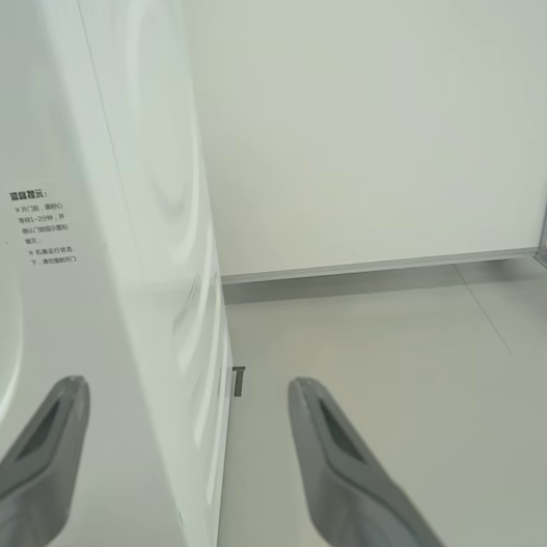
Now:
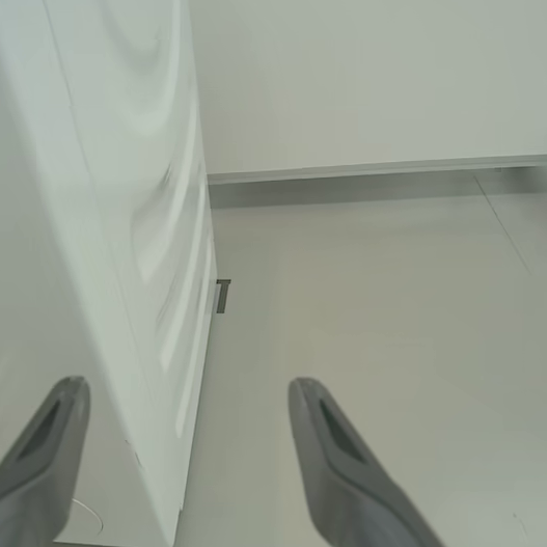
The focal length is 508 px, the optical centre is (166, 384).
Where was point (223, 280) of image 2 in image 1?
[238, 367]
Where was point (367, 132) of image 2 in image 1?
[357, 238]
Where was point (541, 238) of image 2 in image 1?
[519, 321]
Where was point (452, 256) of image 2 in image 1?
[440, 340]
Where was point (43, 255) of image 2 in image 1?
[121, 359]
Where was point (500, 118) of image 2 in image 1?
[471, 223]
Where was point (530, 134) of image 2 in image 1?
[499, 234]
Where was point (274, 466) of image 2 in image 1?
[295, 529]
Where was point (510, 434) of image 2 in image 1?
[502, 494]
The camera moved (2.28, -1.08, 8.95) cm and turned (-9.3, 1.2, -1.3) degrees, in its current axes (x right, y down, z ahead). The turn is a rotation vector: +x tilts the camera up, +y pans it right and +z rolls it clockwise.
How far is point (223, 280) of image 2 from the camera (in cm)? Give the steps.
Match in image 1: (238, 367)
Lens distortion: small
Corrected for the turn = (238, 367) rotated by (9.3, -1.2, 1.3) degrees = (230, 285)
Shift in x = 230 − 223 = 7 px, too small to triangulate
Depth by eye ≈ 82.4 cm
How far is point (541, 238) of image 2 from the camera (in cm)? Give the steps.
Match in image 1: (519, 321)
Lens distortion: too large to triangulate
Depth by eye ≈ 76.4 cm
